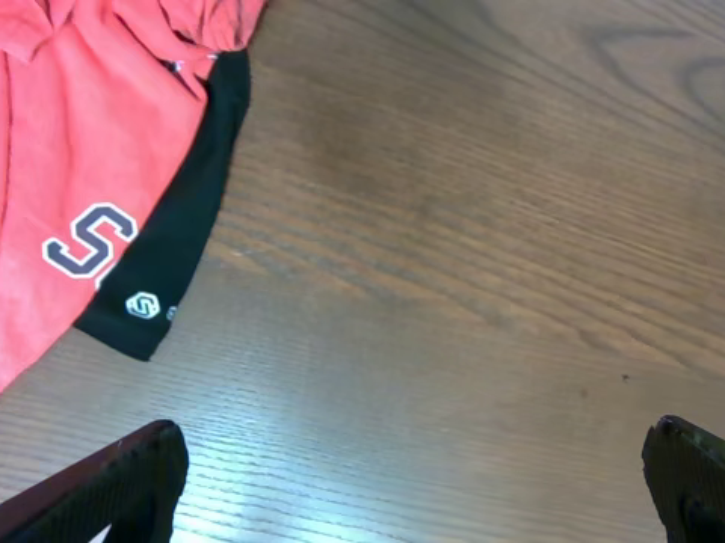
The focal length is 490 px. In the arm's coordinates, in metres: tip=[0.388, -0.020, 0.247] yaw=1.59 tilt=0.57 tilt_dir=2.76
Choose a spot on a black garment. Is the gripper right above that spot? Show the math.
Black garment: pixel (130, 311)
Spot straight below the gripper: (325, 342)
Offset right in the picture ≈ -0.123 m
Offset up in the picture ≈ 0.021 m
Picture right, in the arm's axes = (cos(yaw), sin(yaw)) = (cos(1.59), sin(1.59)) = (-0.019, 1.000)
Picture up, in the arm's axes = (-sin(yaw), cos(yaw)) = (-1.000, -0.019)
Move = offset right × picture right + offset up × picture up = -0.123 × (-0.019, 1.000) + 0.021 × (-1.000, -0.019) = (-0.019, -0.123) m
Target = tip + move = (0.388, -0.020) + (-0.019, -0.123) = (0.369, -0.143) m
Length of the move = √((-0.019)² + (-0.123)²) = 0.124 m
Lined up (within 0.02 m)? 0.124 ≥ 0.02, so no
